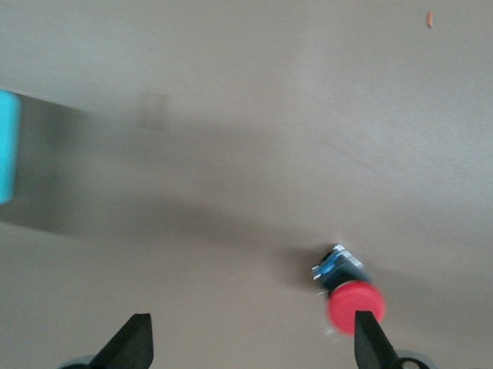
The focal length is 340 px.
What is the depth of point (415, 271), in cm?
30.4
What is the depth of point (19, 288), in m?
0.309
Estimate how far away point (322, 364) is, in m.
0.321
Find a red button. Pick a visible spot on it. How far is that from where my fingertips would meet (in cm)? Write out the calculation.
Where the fingertips would meet: pixel (255, 320), depth ≈ 16.4 cm
Red button: pixel (354, 296), depth ≈ 23.0 cm
Ahead = object depth - fingertip depth = 23.0 - 16.4 = 6.6 cm
Right of the fingertips ≈ 6.2 cm
Down from the fingertips ≈ 0.9 cm
Total distance = √(ahead² + right² + down²) = √(6.6² + 6.2² + 0.9²) = 9.1 cm
